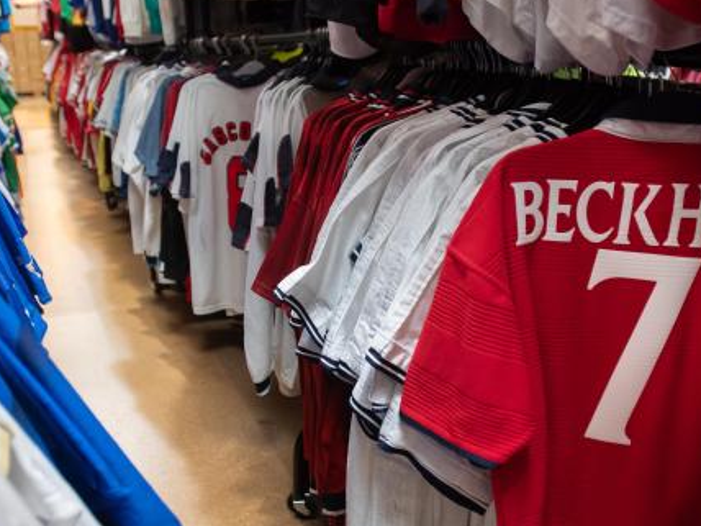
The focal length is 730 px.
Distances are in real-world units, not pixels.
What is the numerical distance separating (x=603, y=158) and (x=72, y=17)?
6.04 meters

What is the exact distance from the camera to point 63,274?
417cm

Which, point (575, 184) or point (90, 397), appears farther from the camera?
point (90, 397)

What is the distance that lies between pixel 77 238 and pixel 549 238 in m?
4.38

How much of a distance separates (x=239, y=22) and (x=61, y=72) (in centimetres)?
516

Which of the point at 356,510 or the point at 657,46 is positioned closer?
the point at 657,46

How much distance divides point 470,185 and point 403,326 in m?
0.24

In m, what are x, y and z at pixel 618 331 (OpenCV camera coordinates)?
(0.38, 0.10, 1.02)

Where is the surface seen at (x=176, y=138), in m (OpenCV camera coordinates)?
(-0.64, -0.46, 2.73)

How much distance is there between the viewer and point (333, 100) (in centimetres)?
206

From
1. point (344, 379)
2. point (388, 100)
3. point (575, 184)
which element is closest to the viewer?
point (575, 184)

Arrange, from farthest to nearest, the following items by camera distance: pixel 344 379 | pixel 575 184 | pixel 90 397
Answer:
pixel 90 397
pixel 344 379
pixel 575 184

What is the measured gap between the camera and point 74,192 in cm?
624

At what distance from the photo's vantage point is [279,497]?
216 cm

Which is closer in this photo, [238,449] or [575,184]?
[575,184]

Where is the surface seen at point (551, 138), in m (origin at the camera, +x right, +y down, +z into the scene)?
(0.32, -0.20, 1.14)

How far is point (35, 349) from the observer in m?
0.77

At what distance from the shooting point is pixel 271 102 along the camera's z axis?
7.22 feet

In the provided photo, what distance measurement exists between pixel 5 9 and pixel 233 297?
2130 millimetres

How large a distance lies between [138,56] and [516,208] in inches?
179

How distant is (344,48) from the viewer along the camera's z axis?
1.85 m

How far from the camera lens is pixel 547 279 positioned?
3.34 ft

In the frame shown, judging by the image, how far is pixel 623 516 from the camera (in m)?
1.05
